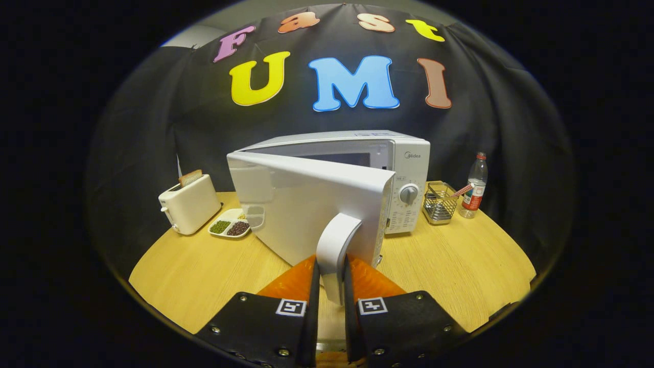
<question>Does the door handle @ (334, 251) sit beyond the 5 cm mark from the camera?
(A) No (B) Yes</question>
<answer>B</answer>
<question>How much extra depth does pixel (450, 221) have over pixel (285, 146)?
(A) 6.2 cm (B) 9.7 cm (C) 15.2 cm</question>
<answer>B</answer>
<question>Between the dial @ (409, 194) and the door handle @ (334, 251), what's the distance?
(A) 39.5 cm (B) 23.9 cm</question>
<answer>B</answer>
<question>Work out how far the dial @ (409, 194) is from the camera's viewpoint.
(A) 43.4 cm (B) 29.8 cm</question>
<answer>B</answer>
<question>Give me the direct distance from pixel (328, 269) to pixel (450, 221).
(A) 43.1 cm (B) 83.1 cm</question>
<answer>A</answer>
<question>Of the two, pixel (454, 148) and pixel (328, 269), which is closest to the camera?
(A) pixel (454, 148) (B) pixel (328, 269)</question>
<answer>B</answer>
